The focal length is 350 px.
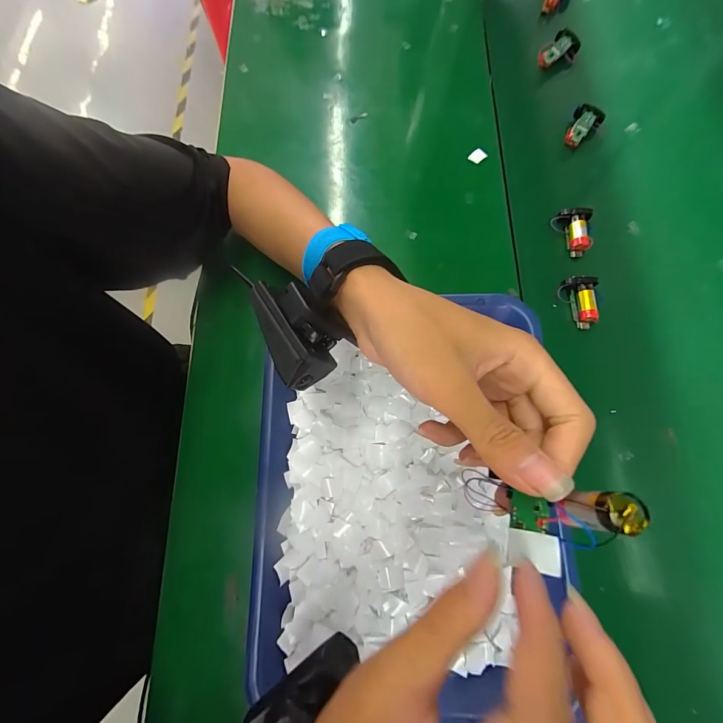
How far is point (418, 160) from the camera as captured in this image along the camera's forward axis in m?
0.42

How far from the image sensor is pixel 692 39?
0.45 m

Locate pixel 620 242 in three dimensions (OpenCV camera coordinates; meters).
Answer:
(0.282, -0.130, 0.381)

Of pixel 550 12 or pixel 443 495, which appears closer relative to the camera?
pixel 443 495

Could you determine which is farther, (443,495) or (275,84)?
(275,84)

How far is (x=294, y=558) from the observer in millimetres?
286

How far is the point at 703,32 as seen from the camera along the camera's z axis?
0.45 m

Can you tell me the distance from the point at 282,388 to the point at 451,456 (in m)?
0.17

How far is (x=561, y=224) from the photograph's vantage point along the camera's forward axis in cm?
38.6

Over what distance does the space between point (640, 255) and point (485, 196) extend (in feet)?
0.58

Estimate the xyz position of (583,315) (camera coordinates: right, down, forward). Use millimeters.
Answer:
(220, -46, 346)

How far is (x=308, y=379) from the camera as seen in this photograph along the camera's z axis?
210mm

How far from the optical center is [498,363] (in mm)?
170

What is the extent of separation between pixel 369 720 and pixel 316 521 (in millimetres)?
174

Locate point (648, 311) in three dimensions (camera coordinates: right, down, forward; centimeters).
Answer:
(30.7, -5.4, 37.5)

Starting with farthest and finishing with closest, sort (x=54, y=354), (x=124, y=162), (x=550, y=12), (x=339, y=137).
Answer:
(x=550, y=12) → (x=339, y=137) → (x=54, y=354) → (x=124, y=162)

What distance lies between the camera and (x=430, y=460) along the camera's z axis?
0.32 meters

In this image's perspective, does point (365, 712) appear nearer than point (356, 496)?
Yes

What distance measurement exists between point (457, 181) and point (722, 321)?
31.2 centimetres

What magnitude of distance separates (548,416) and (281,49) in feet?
1.85

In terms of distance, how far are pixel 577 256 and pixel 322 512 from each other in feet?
1.20

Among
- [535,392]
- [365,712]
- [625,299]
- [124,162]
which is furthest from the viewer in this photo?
[625,299]

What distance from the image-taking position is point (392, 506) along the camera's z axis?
30.1cm
